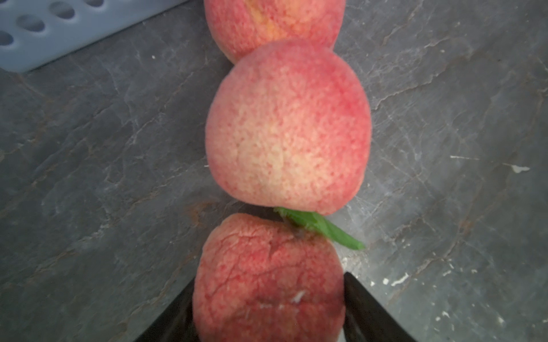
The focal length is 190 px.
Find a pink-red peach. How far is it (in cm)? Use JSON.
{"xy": [246, 24], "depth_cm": 7.8}
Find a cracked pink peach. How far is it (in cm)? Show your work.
Pixel: (269, 285)
Edge pixels: (195, 277), (343, 277)
Span in the image = 343 − 195 = 148 px
Real span ≈ 5.9 cm
Depth = focal length × real span ÷ span in the image = 190 × 5.9 ÷ 148 = 7.6 cm
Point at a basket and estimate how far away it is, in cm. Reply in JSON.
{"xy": [44, 27], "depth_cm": 9.3}
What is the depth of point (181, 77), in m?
0.12
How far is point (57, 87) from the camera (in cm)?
11.0
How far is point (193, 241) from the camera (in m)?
0.11
